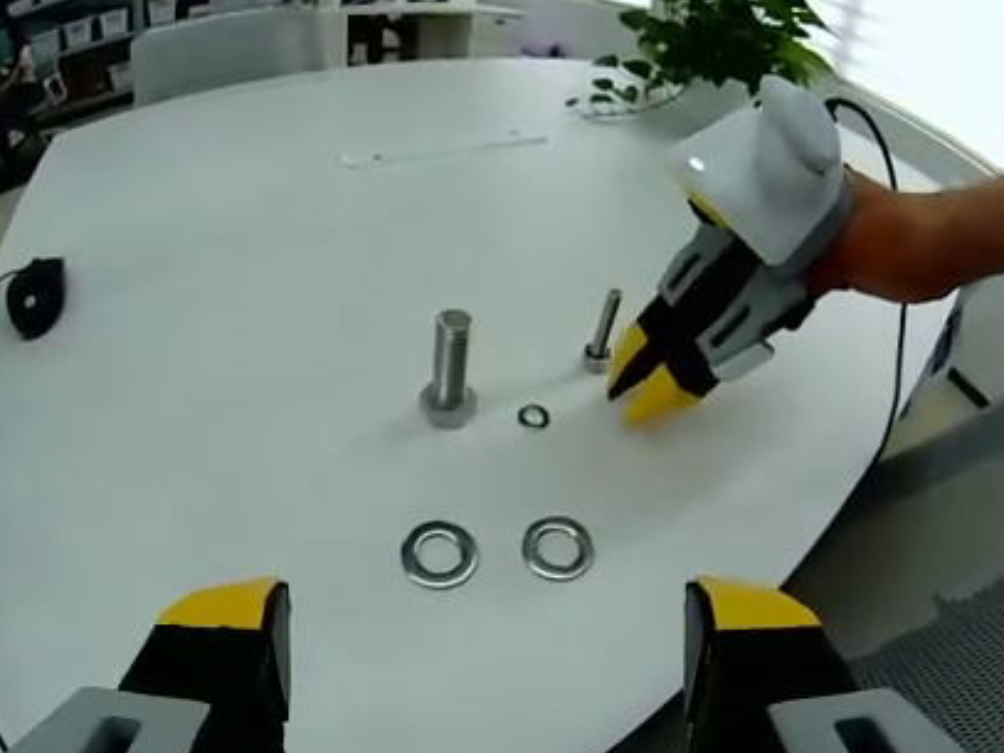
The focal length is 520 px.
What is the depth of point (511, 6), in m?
3.25
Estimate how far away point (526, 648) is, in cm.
20.8
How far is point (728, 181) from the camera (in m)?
0.20
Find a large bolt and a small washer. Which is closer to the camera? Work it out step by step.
Large bolt: pixel (450, 398), depth ≈ 29.3 cm
Small washer: pixel (437, 532), depth ≈ 24.9 cm
Depths: 24.9 < 29.3
Closer to the camera: small washer
